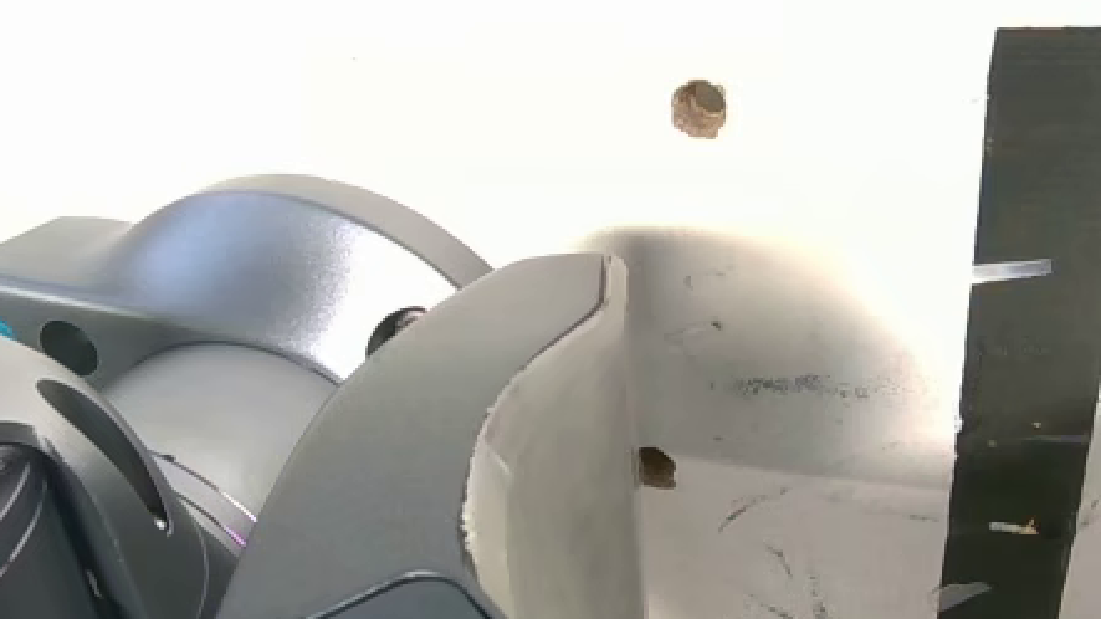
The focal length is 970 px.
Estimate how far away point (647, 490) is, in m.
0.18
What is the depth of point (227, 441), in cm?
14.6
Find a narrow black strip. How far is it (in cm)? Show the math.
Location: (1067, 88)
Edge pixels: (967, 345), (1099, 367)
Apparent size = sqrt((1099 - 967)**2 + (367 - 345)**2) = 134 px
True size ~ 2.0 cm
Distance from the camera = focal length * true size / apparent size = 970 * 2.0 / 134 = 14.5 cm
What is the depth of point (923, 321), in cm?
15.4
